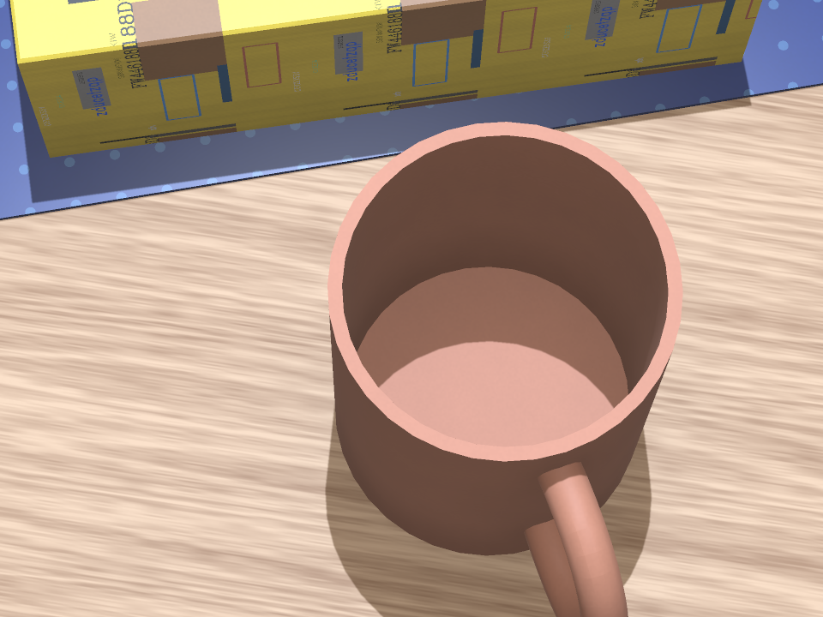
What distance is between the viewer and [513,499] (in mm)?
572

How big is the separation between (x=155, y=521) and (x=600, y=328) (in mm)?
115

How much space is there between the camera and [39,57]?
59.5cm

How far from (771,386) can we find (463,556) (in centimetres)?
8.5

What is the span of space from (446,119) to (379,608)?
0.403 ft

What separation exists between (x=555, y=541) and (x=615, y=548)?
0.032 meters

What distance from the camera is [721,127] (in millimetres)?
660

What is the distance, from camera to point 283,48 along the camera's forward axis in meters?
0.610

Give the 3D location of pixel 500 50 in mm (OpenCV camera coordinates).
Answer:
(21, -61, 632)

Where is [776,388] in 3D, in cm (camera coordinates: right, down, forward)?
(8.8, 1.9, 64.1)

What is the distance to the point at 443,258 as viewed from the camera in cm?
63.3

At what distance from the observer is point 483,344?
639 millimetres

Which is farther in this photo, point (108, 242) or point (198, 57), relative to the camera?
point (108, 242)

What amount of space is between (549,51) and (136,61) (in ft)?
0.331

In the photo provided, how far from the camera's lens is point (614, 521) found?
0.631 metres

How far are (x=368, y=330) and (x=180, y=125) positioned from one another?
68mm

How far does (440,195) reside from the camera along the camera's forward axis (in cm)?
58.7

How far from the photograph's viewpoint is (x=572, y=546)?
1.794 ft

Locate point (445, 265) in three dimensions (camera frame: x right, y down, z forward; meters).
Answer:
(0.008, -0.010, 0.638)
